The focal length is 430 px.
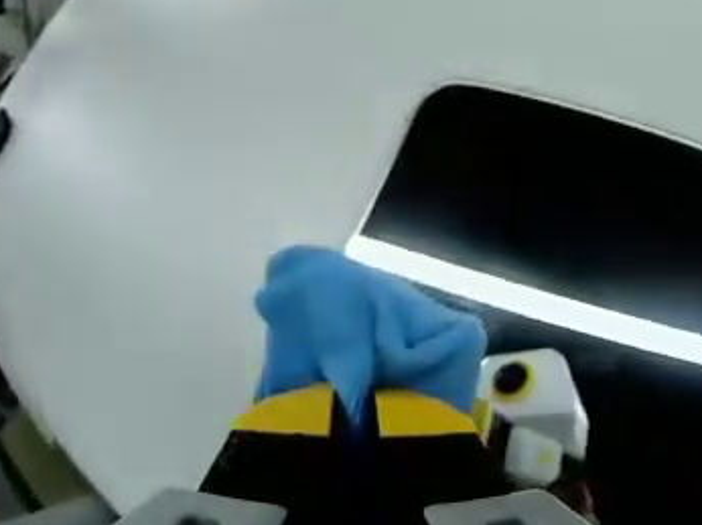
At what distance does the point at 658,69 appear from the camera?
132mm

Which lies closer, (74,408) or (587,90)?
(587,90)

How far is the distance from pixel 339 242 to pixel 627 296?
4.18 inches

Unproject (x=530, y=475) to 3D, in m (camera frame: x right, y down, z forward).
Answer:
(0.053, 0.065, 0.107)

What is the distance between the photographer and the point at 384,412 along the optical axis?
100 mm

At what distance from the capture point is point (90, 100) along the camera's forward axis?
10.84 inches

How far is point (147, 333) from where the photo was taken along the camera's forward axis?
0.607 ft

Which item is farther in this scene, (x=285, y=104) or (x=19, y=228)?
(x=19, y=228)

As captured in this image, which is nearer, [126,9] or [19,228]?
[19,228]

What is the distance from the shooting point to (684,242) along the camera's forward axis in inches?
4.44

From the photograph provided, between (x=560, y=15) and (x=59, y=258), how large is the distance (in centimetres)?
31.6

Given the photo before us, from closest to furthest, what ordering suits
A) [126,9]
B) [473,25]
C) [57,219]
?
1. [473,25]
2. [57,219]
3. [126,9]

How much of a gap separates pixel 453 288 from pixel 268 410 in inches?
2.85

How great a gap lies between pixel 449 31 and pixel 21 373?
328mm

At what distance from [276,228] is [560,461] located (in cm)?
13.8

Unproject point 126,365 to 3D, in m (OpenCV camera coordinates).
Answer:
(-0.107, 0.054, 0.185)

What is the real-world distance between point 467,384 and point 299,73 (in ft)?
0.537

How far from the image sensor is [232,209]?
187 mm

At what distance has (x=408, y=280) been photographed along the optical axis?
14.6cm

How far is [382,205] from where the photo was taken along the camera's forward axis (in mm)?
157

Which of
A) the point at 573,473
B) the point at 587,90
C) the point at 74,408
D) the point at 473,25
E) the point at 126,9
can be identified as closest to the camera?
the point at 573,473

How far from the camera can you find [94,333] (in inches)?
7.83

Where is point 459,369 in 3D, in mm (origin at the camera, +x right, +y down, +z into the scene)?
(30, 31, 116)
